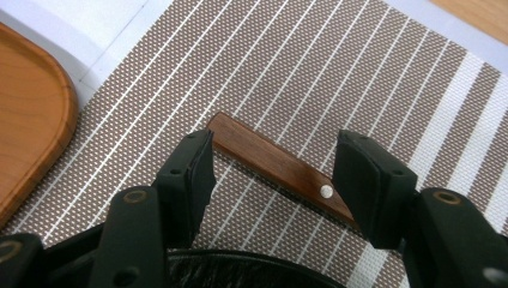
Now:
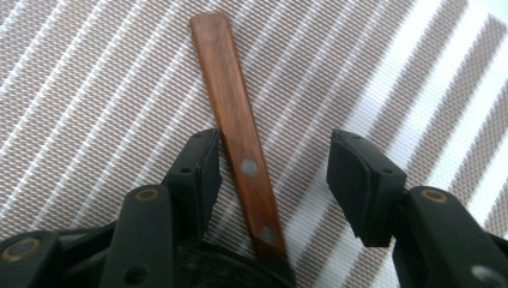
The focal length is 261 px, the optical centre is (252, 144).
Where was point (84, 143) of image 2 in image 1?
hidden
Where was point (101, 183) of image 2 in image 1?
hidden
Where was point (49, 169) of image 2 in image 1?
hidden
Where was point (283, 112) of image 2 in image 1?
hidden
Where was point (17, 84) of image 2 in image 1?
[139, 125]
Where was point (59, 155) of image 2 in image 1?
hidden
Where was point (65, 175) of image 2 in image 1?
hidden
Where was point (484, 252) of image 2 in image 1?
on the gripper
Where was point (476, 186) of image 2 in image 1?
out of view
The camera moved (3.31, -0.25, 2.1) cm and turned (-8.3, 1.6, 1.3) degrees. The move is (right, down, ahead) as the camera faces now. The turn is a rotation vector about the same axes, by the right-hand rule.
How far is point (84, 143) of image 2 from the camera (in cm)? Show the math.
In image 1: hidden, so can't triangulate
Depth ≈ 10.3 cm
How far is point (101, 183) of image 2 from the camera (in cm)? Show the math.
In image 1: hidden, so can't triangulate
Depth ≈ 10.3 cm
